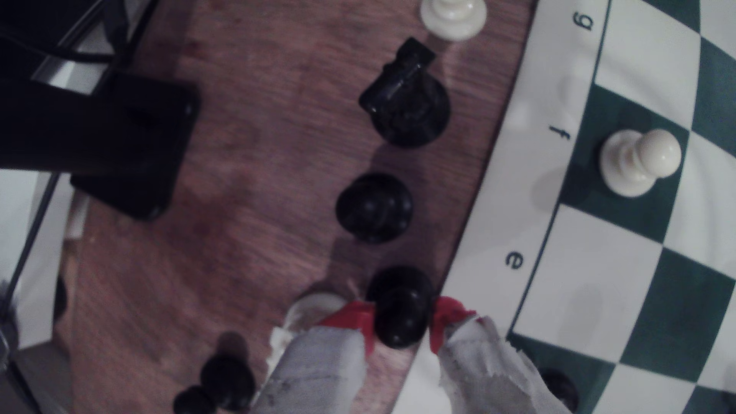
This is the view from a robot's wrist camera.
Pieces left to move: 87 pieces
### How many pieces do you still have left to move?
I have 87 pieces left to move.

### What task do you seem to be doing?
Picking up or placing chess pieces

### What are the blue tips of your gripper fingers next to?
The tips are red, not blue; they're beside a black piece

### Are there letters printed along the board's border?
Yes, such as g, f and e

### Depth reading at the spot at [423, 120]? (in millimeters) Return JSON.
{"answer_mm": 114}

